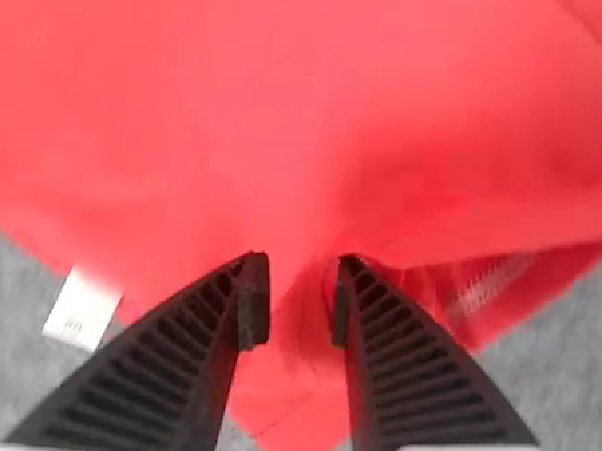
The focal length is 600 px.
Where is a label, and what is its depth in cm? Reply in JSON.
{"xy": [79, 313], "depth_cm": 18.1}
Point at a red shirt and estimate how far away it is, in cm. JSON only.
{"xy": [270, 52], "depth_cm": 17.1}
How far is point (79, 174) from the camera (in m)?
0.167
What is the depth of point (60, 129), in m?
0.164
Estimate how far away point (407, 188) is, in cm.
17.5
